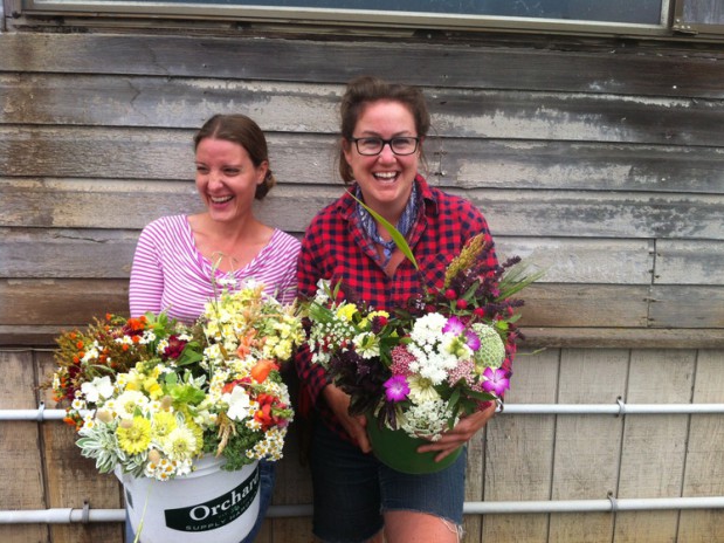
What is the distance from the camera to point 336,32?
2.26m

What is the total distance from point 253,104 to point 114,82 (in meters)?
0.49

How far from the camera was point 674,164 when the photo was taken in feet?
7.92

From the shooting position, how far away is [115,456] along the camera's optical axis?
1422 millimetres

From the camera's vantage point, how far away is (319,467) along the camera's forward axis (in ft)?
6.72

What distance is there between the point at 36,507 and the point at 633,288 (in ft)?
8.10

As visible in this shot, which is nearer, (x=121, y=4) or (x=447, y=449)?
(x=447, y=449)

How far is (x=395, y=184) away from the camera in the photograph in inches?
70.1

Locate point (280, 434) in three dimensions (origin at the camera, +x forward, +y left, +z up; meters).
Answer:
(1.59, 0.21, -0.41)

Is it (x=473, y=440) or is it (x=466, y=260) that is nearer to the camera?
(x=466, y=260)

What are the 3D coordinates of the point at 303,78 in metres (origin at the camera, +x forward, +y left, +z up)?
(2.26, 0.21, 0.70)

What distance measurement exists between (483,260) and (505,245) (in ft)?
2.48

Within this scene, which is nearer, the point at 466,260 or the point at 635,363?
the point at 466,260

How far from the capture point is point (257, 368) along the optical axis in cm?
152

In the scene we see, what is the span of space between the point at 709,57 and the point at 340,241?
1633 mm

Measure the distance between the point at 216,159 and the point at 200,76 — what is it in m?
0.47

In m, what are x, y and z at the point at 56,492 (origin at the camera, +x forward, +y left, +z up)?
(2.40, 1.17, -0.84)

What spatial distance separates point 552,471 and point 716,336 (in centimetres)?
84

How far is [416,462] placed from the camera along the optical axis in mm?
1603

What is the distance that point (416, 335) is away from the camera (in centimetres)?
141

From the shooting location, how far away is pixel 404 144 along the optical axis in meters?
1.77
